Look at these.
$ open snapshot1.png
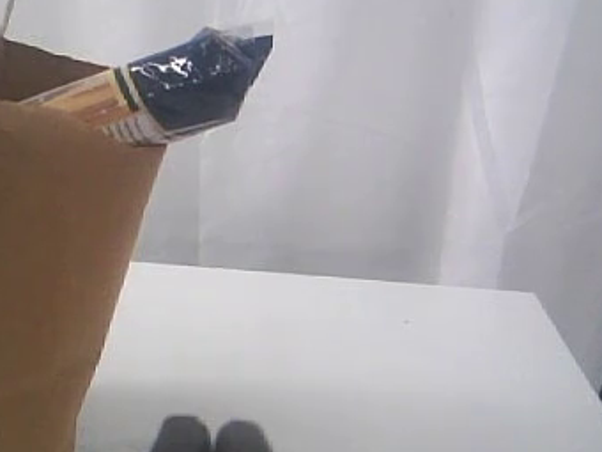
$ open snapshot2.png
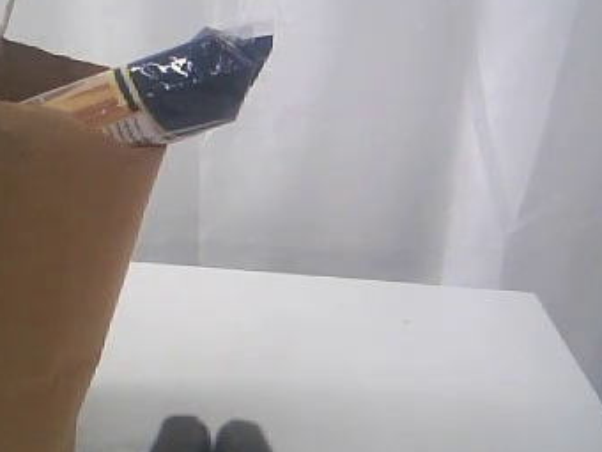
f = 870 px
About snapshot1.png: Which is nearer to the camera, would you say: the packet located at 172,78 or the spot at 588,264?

The packet located at 172,78.

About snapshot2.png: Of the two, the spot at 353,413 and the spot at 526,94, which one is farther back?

The spot at 526,94.

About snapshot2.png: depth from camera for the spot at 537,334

About 72.7 centimeters.

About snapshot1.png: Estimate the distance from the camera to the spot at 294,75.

About 78.9 centimeters.

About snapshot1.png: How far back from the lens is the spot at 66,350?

About 39.6 centimeters.

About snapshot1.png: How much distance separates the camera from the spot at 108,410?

About 56.5 centimeters.

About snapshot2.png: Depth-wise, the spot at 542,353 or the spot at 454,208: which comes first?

The spot at 542,353.

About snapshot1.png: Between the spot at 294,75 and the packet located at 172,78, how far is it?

About 38.6 centimeters.

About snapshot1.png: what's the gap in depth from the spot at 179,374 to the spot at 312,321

About 9.3 centimeters.

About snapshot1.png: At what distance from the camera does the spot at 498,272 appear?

About 86.0 centimeters.

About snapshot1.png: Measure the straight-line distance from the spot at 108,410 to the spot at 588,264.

About 51.0 centimeters.

